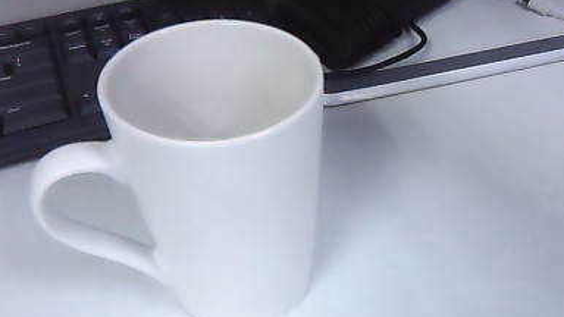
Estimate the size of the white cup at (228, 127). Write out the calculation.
Physical size ≈ 12.7 cm
Edge pixels: (146, 273), (283, 32)
Size in pixels = sqrt((283 - 146)^2 + (273 - 32)^2) = 277 px
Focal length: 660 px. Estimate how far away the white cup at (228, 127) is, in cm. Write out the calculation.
Depth = focal length * physical size / size in pixels = 660 * 12.7 / 277 = 30.3 cm
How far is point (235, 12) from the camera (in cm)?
47.5
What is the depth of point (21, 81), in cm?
41.9
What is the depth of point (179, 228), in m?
0.269
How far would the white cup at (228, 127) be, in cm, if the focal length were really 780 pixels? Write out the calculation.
Depth = focal length * physical size / size in pixels = 780 * 12.7 / 277 = 35.8 cm
